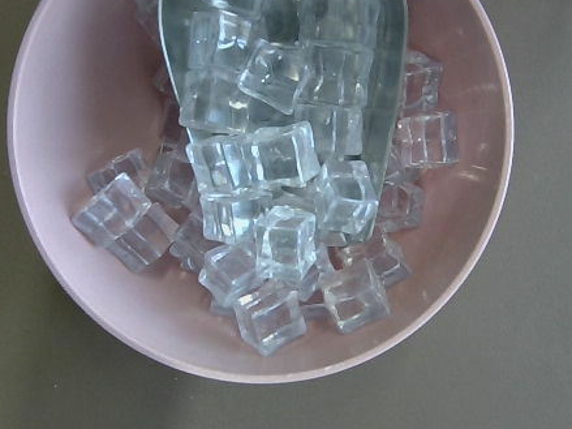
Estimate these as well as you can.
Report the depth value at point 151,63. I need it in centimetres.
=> ~30.6 cm.
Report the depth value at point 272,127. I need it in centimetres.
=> ~24.2 cm.
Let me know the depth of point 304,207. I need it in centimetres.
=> ~25.2 cm.
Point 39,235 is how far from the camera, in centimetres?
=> ~24.4 cm.
